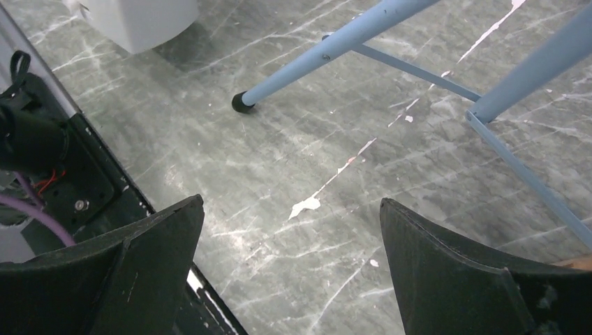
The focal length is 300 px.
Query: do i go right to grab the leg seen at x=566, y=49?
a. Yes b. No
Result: a
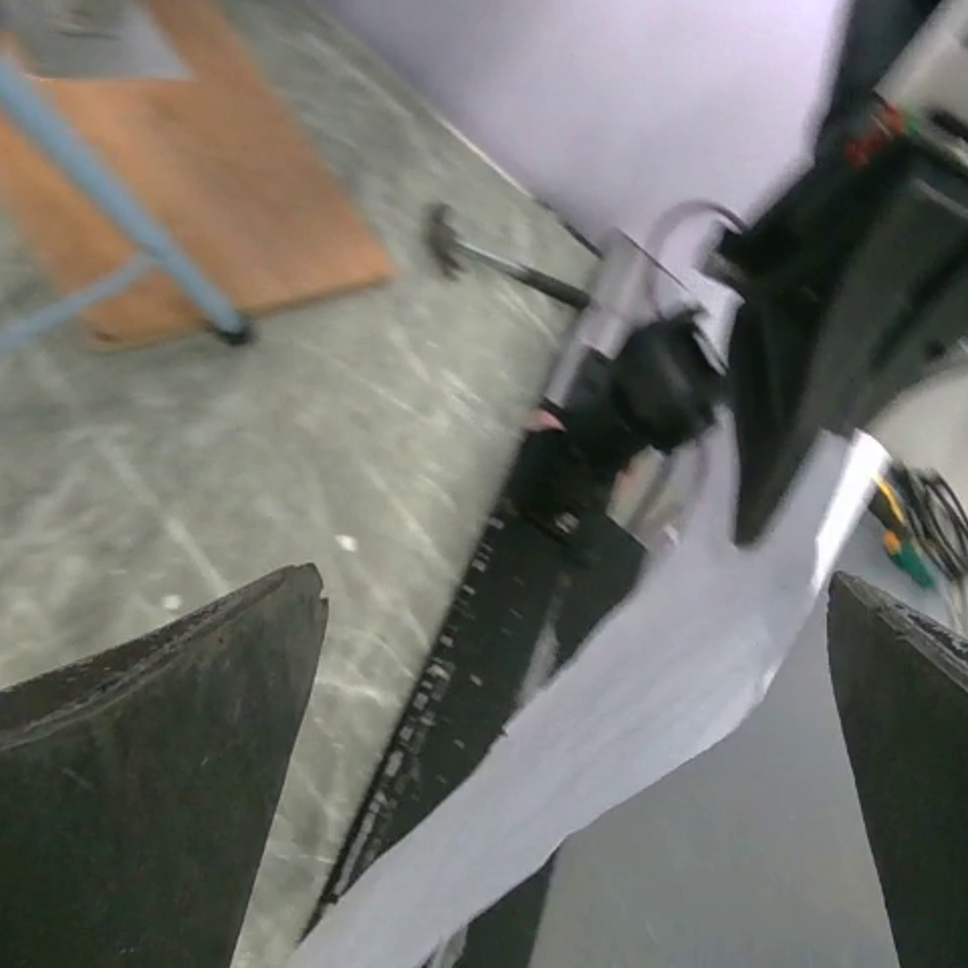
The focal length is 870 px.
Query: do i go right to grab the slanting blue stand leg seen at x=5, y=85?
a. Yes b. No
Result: b
